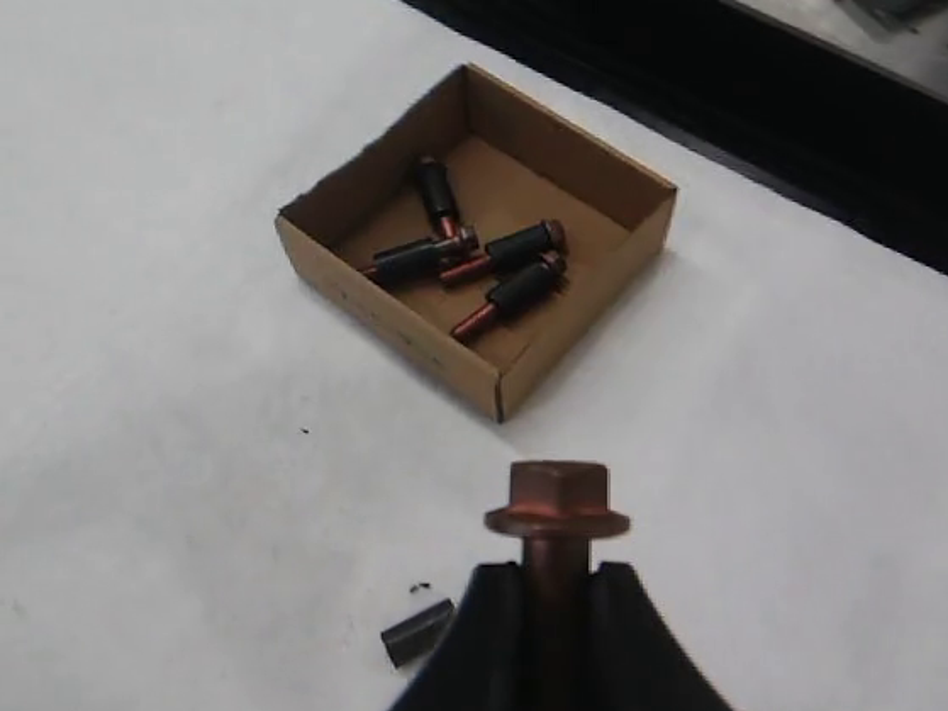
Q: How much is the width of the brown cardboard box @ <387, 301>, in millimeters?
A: approximately 157 millimeters
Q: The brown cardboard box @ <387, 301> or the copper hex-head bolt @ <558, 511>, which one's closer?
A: the copper hex-head bolt
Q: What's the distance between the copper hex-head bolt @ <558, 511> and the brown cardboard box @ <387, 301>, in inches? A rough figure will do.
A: approximately 12 inches
